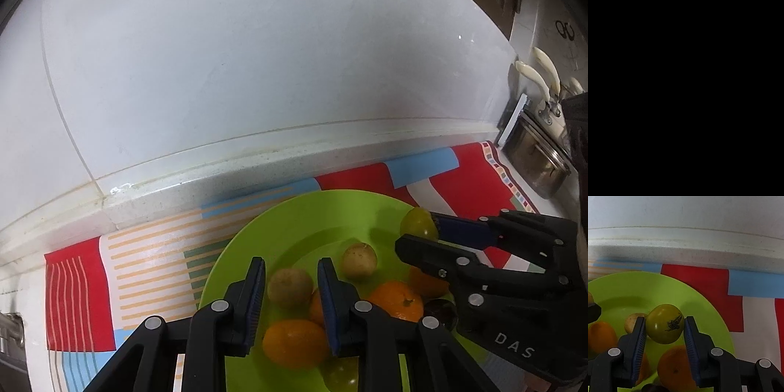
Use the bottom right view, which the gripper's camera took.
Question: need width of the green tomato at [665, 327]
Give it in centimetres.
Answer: 2.7 centimetres.

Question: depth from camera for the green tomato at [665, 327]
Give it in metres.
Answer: 0.106 metres.

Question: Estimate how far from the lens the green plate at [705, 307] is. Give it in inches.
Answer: 6.4 inches.

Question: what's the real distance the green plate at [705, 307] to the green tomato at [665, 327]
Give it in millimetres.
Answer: 70 millimetres.

